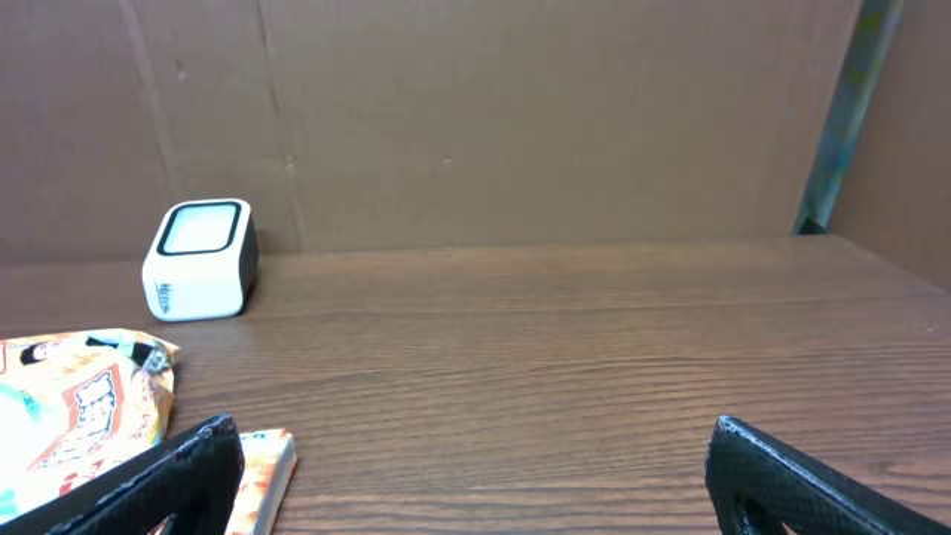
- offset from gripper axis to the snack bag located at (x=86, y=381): 26.6 cm left, then 13.8 cm down
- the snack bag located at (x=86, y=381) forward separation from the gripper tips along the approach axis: 19.2 cm
